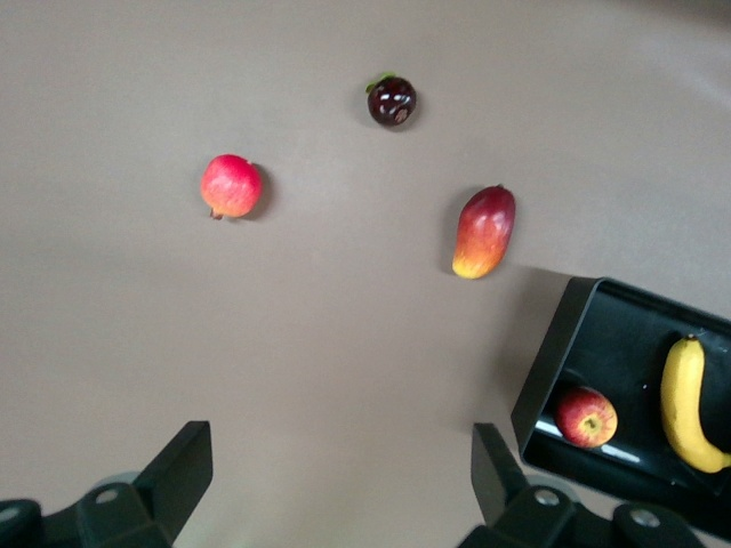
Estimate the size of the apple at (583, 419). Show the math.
True size ≈ 7.1 cm
Opposite edges: (566, 437), (605, 398)
Size in the image = sqrt((605 - 566)^2 + (437 - 398)^2) = 55 px
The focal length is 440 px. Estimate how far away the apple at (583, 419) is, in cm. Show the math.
Depth = focal length * true size / size in the image = 440 * 7.1 / 55 = 56.8 cm
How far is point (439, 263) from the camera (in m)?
0.604
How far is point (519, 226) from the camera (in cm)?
58.8
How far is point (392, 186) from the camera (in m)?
0.597
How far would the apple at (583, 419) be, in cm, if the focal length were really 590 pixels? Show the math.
Depth = focal length * true size / size in the image = 590 * 7.1 / 55 = 76.2 cm
